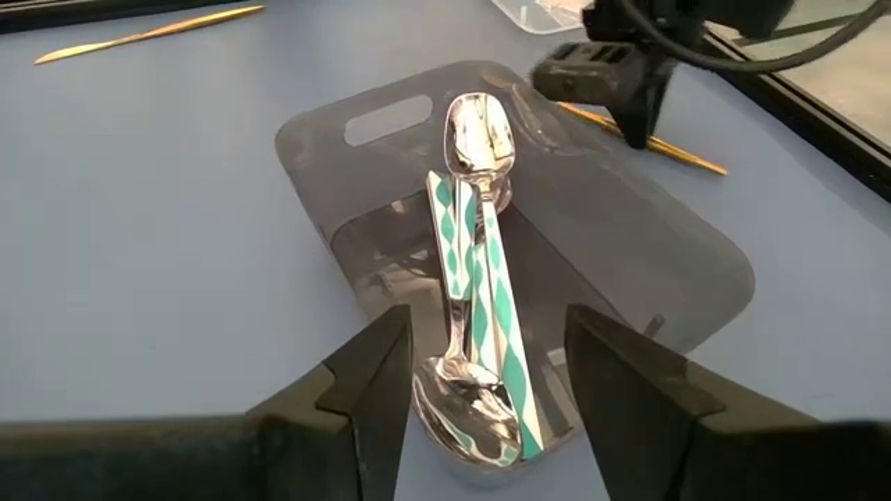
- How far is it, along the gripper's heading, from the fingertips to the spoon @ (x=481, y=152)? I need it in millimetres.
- It's 162 mm.
